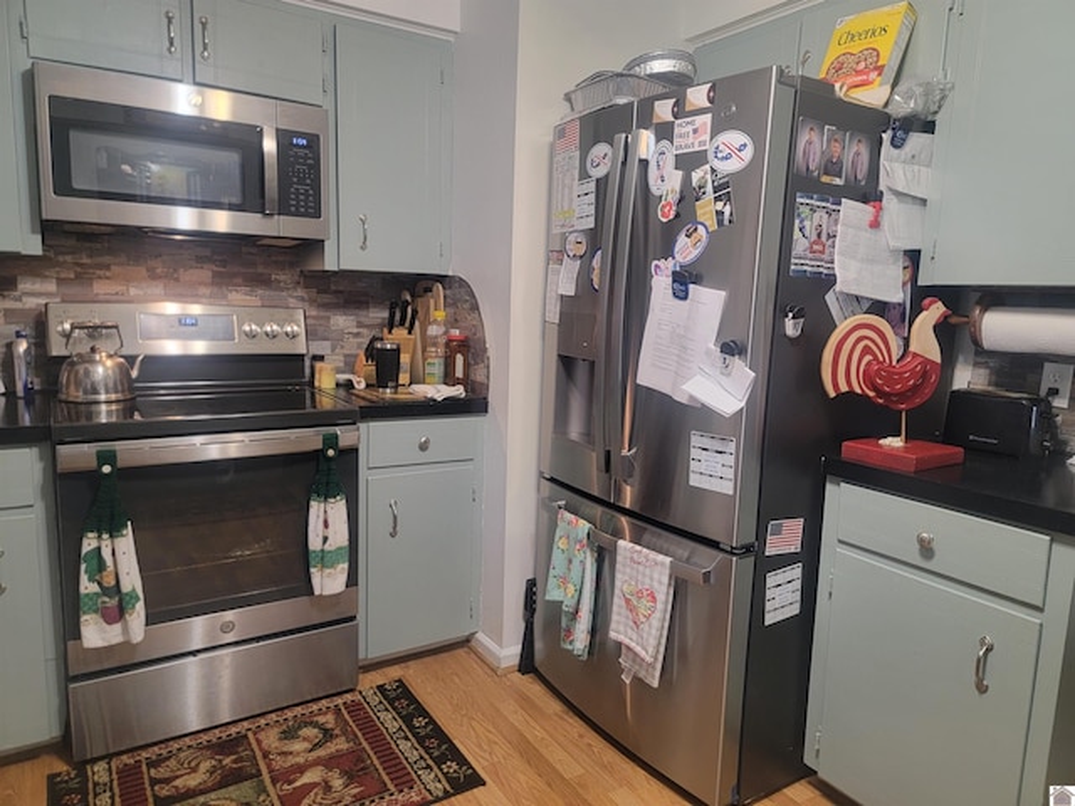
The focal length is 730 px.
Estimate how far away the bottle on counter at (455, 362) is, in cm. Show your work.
Edge pixels: (457, 328), (457, 385)
True size ≈ 20.4 cm
Size in the image = 385 - 328 = 57 px
Distance from the camera = focal length * true size / size in the image = 730 * 20.4 / 57 = 261.3 cm
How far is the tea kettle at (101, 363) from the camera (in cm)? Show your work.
Edge pixels: (63, 363), (142, 362)
True size ≈ 22.8 cm
Size in the image = sqrt((142 - 63)^2 + (363 - 362)^2) = 79 px
Distance from the camera = focal length * true size / size in the image = 730 * 22.8 / 79 = 210.7 cm
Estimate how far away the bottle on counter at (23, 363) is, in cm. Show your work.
Edge pixels: (18, 329), (24, 396)
True size ≈ 20.1 cm
Size in the image = sqrt((24 - 18)^2 + (396 - 329)^2) = 67 px
Distance from the camera = focal length * true size / size in the image = 730 * 20.1 / 67 = 219.0 cm
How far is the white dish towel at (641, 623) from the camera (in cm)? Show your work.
Edge pixels: (640, 546), (627, 683)
True size ≈ 36.3 cm
Size in the image = sqrt((640 - 627)^2 + (683 - 546)^2) = 138 px
Distance from the camera = focal length * true size / size in the image = 730 * 36.3 / 138 = 192.0 cm
